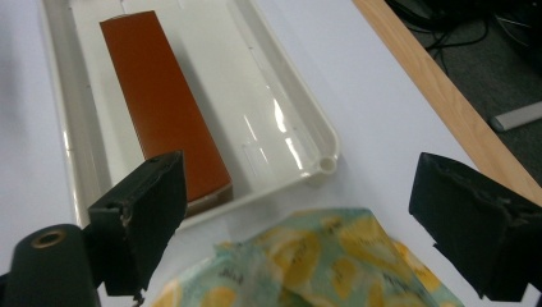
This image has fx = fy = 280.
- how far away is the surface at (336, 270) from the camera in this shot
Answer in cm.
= 20.0
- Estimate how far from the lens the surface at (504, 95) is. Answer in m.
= 1.270
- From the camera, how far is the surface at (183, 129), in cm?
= 20.2
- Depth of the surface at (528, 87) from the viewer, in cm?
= 131.2
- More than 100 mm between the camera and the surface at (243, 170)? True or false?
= true
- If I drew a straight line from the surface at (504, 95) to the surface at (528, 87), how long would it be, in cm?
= 16.2
